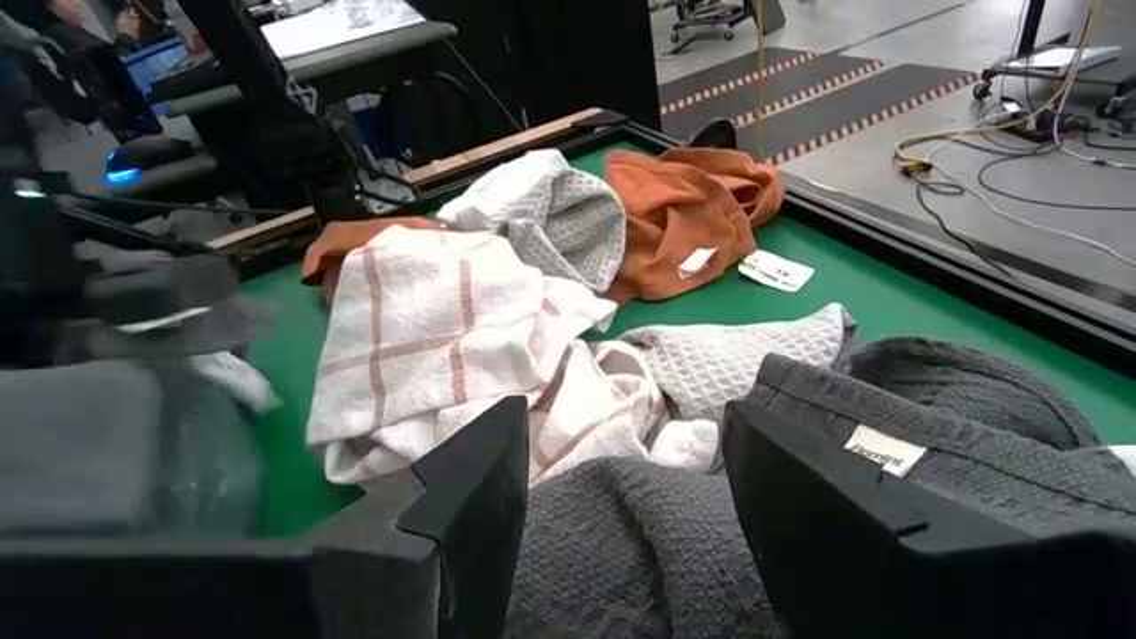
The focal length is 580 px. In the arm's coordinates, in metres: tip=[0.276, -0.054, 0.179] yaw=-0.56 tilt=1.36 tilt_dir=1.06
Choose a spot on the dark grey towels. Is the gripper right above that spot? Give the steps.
Dark grey towels: at (641, 531)
Spot straight below the gripper: (659, 545)
Gap right in the picture ≈ -0.004 m
Gap up in the picture ≈ 0.010 m
Picture right, in the arm's axes = (cos(yaw), sin(yaw)) = (cos(-0.56), sin(-0.56)) = (0.847, -0.531)
Picture up, in the arm's axes = (-sin(yaw), cos(yaw)) = (0.531, 0.847)
Move = gap right · picture right + gap up · picture up = -0.004 · (0.847, -0.531) + 0.010 · (0.531, 0.847) = (0.002, 0.011) m
New position = tip + move = (0.276, -0.054) + (0.002, 0.011) = (0.278, -0.043) m
Length of the move = √(0.002² + 0.011²) = 0.011 m
Lined up (within 0.02 m)? 0.011 < 0.02, so yes
